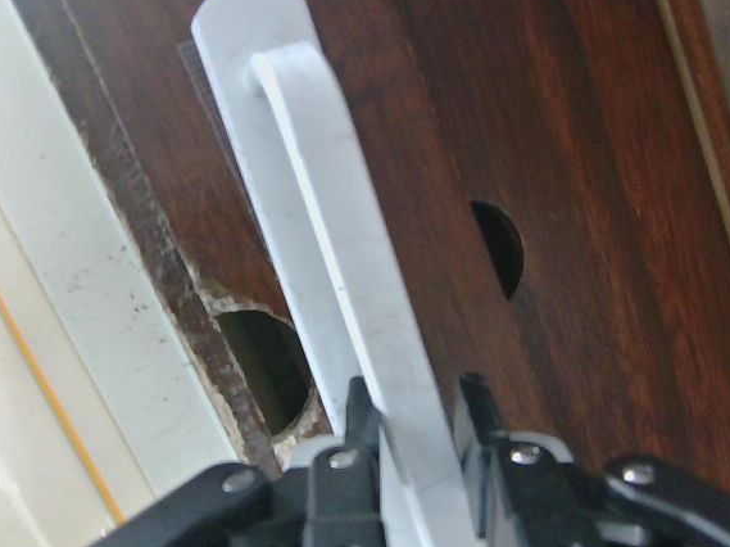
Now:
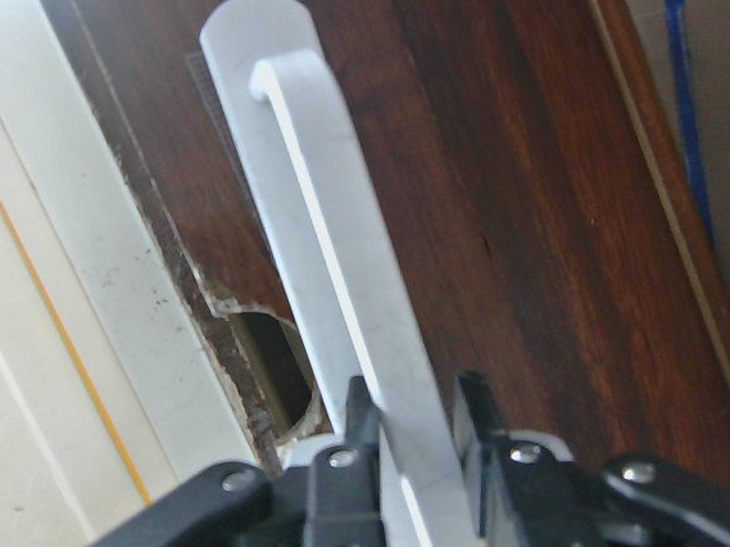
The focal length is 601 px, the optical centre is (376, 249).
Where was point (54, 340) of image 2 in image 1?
[12, 356]
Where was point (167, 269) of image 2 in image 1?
[146, 270]
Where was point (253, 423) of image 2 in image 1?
[251, 448]
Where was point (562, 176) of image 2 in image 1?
[606, 160]
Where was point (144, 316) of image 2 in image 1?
[120, 326]
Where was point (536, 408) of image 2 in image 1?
[570, 423]
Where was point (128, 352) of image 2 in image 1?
[102, 368]
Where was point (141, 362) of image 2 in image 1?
[118, 380]
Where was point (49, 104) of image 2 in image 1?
out of view
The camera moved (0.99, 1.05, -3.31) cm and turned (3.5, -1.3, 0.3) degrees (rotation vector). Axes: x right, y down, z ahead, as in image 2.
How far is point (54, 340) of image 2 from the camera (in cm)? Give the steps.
In image 1: (12, 356)
Lens distortion: small
With the camera's turn undone = (12, 356) rotated by (-3.5, 1.3, -0.3) degrees = (27, 395)
Parallax in y = 395 - 340 = 55 px
Pixels from centre = 395 - 249 = 146 px
Depth = (focal length * move down - pixels from centre * move ahead) / parallax = (601 * 1.05 - 146 * (-3.31)) / 55 = (631.05 - (-483.26)) / 55 = 1114.31 / 55 = 20.3 cm
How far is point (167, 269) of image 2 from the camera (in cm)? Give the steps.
In image 1: (146, 270)
Lens distortion: small
With the camera's turn undone = (146, 270) rotated by (-3.5, 1.3, -0.3) degrees = (161, 308)
Parallax in y = 308 - 269 = 39 px
Pixels from centre = 308 - 249 = 59 px
Depth = (focal length * move down - pixels from centre * move ahead) / parallax = (601 * 1.05 - 59 * (-3.31)) / 39 = (631.05 - (-195.29)) / 39 = 826.34 / 39 = 21.2 cm
